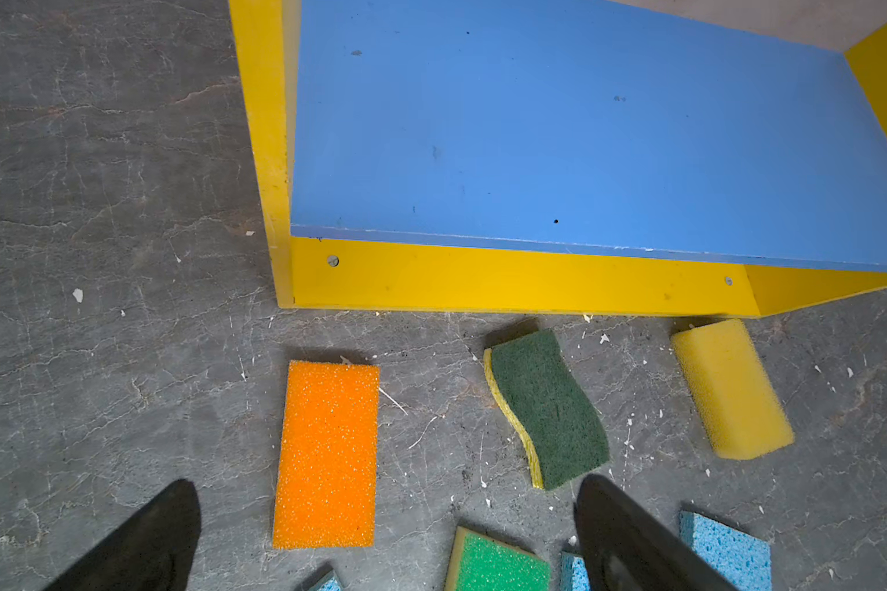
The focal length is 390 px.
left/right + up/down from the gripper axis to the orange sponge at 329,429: 0.043 meters to the left, 0.125 meters down.
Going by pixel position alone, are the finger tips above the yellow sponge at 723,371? No.
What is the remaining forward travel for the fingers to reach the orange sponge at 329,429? ~0.145 meters.
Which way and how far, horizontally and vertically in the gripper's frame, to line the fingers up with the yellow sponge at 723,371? 0.313 meters to the right, 0.143 meters down.
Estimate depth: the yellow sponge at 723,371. ~0.364 meters.
